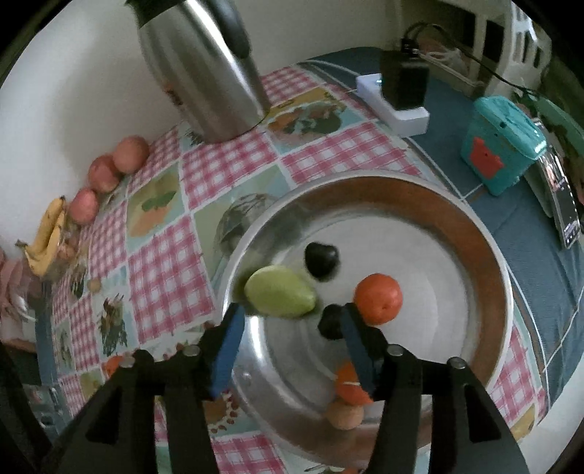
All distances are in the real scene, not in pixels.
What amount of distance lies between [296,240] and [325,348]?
95 millimetres

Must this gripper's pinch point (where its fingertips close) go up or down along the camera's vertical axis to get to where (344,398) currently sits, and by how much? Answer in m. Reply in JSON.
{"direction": "down", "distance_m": 0.068}

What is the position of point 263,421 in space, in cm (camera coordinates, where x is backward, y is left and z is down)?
(-12.8, 2.0, 12.5)

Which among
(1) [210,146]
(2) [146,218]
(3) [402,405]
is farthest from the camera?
(1) [210,146]

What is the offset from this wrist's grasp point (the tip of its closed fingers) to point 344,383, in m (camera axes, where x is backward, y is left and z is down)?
(0.000, -0.035, 0.053)

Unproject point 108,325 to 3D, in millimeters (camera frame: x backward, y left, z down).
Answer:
(-232, 267, 109)

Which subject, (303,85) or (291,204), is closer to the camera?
(291,204)

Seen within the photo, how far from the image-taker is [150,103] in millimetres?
294

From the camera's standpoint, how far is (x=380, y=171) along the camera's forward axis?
0.558ft

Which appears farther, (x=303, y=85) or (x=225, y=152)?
(x=303, y=85)

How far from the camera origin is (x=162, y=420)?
0.170 meters

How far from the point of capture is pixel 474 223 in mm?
135

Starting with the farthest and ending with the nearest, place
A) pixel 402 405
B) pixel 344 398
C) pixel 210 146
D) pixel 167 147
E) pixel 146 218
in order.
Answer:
pixel 167 147, pixel 210 146, pixel 146 218, pixel 344 398, pixel 402 405

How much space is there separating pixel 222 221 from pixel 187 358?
0.591 feet

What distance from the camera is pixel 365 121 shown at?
0.235 m

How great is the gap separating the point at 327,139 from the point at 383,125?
7.5cm

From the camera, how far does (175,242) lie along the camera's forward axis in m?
0.241

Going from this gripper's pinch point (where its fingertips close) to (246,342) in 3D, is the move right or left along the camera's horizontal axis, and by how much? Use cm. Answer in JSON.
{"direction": "left", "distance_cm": 3.7}

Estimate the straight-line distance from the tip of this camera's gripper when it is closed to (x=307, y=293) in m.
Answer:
0.032

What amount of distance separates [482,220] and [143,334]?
398mm

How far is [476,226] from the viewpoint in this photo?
134 millimetres

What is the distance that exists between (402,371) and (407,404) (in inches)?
0.63

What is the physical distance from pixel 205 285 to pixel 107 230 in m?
0.262

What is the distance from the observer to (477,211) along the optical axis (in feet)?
0.554

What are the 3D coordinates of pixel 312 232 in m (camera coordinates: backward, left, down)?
(-0.197, -0.019, -0.016)

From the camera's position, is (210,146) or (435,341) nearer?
(435,341)

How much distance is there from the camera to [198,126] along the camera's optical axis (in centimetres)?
26.0
